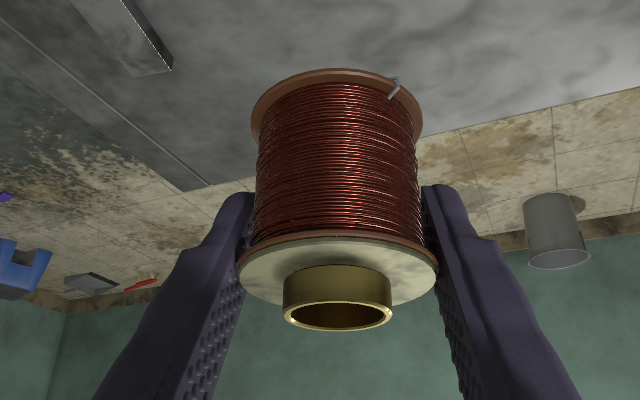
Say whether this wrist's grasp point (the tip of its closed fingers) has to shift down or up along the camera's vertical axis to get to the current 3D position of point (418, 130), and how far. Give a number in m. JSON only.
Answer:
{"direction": "up", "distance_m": 0.024}

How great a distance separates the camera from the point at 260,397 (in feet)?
8.751

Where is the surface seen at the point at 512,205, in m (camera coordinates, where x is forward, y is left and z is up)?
(2.274, -0.855, -0.024)

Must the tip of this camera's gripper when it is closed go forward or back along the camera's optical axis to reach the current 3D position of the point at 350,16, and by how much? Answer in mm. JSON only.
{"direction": "forward", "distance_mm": 50}

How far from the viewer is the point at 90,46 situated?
0.772 feet

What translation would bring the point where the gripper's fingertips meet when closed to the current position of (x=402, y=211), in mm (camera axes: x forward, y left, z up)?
(-47, -13, 1)

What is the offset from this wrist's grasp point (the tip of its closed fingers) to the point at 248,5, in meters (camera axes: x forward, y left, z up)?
(0.046, 0.037, 0.085)

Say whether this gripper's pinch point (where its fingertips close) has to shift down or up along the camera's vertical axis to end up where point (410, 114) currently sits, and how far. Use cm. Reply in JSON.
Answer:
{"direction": "up", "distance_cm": 2.8}

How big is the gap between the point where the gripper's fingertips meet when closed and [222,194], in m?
2.088

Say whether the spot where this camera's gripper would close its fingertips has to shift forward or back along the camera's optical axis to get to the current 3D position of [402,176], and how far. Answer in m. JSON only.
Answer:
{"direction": "back", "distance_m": 0.041}

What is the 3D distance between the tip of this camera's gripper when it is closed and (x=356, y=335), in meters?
2.537

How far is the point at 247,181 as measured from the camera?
2.113 metres

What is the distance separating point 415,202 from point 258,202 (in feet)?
0.131

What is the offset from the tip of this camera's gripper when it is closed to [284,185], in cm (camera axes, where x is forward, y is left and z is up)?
(-4.5, 1.5, 0.7)

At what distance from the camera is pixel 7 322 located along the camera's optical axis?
3123 millimetres

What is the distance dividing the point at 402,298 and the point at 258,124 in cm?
6.4

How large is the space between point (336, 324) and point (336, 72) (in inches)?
2.59

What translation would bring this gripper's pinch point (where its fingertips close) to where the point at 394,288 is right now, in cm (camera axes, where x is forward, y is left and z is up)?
(-3.5, -1.3, -1.9)

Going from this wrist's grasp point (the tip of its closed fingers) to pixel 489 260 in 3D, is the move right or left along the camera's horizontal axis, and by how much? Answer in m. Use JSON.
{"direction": "right", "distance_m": 0.032}

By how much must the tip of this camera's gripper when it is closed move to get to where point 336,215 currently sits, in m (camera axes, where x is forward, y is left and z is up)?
(-0.054, 0.003, 0.000)
